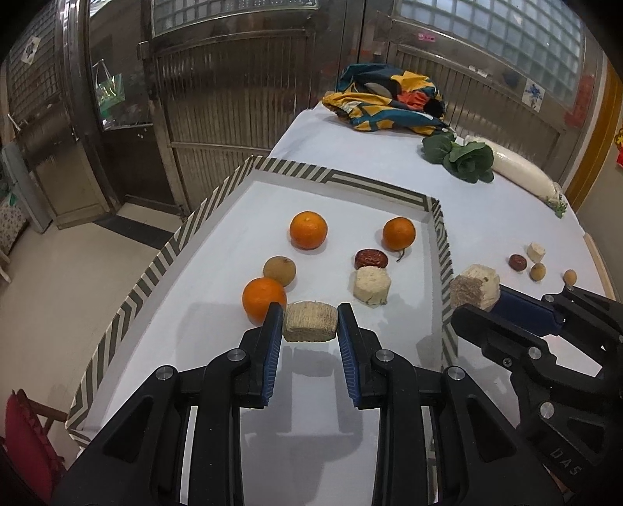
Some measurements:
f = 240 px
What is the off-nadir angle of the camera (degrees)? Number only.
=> 41
